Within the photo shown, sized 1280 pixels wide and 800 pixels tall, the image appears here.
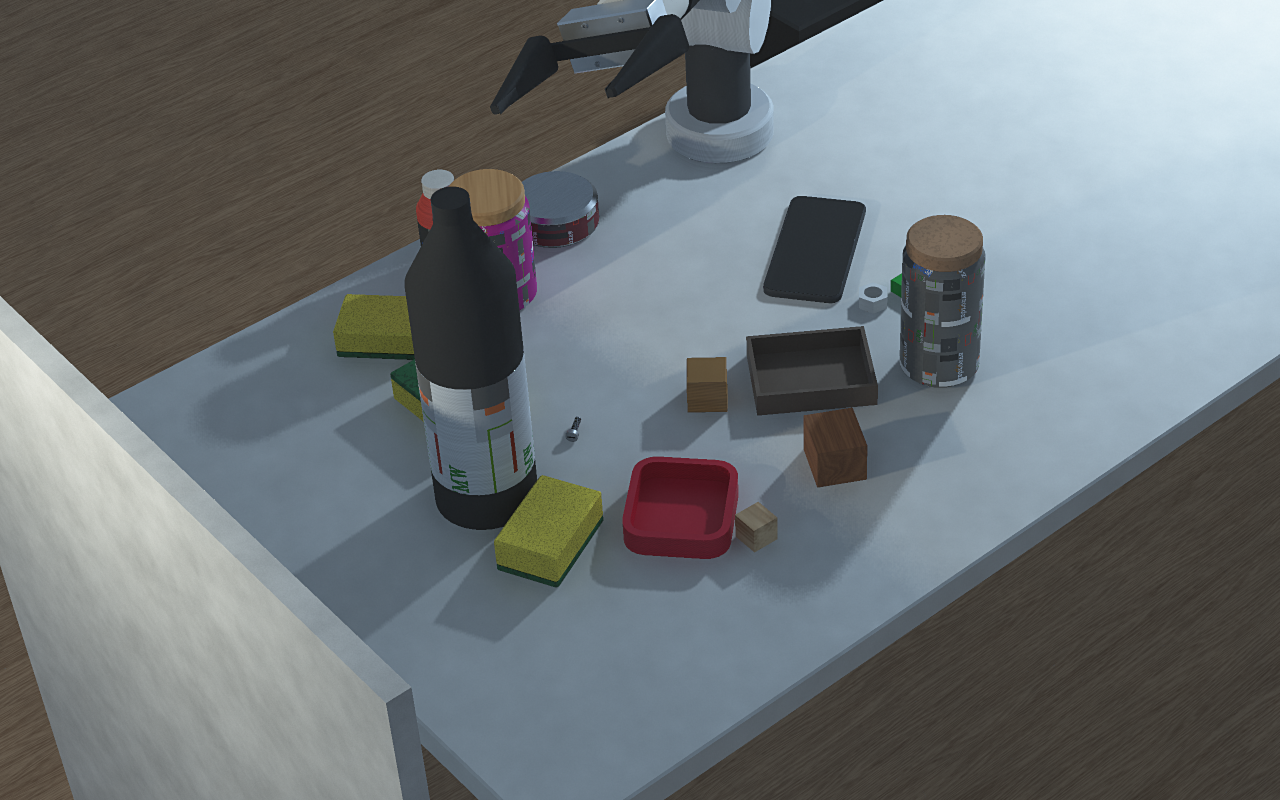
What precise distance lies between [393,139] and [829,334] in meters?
1.84

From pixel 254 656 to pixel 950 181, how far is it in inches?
37.56

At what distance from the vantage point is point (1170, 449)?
2.08m

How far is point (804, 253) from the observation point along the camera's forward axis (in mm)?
2258

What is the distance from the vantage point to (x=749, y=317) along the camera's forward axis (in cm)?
220.3

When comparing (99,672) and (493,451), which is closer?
(493,451)

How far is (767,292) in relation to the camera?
2.22 m

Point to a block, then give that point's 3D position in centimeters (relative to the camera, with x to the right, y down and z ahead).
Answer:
(835,447), at (16.3, 4.0, 200.5)

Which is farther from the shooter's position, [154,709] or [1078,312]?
[1078,312]

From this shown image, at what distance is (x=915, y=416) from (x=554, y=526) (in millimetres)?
348

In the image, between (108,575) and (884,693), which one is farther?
(884,693)

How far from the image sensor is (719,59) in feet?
7.64

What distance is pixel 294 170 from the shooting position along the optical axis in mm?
3814

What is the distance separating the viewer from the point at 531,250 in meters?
2.20

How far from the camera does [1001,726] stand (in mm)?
2870

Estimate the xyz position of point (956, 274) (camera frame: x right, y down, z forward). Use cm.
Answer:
(26.8, -10.6, 203.0)

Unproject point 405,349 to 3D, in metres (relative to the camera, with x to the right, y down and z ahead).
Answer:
(-0.212, -0.046, 2.171)

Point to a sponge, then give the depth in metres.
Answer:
(374,328), 2.168 metres

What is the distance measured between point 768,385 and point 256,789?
1.914 feet
